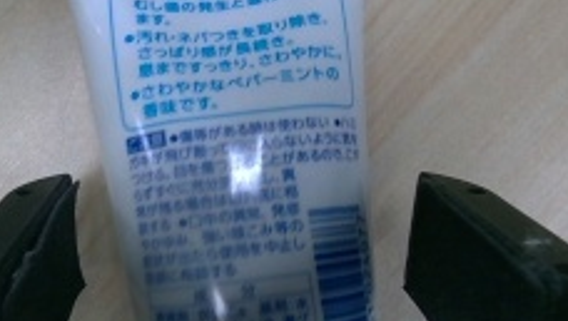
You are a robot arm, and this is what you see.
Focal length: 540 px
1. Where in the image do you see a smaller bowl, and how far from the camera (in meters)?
I'd need a view that shows the smaller bowl, and this one doesn't.
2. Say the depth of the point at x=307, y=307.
0.092 m
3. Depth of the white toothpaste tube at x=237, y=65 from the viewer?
0.095 m
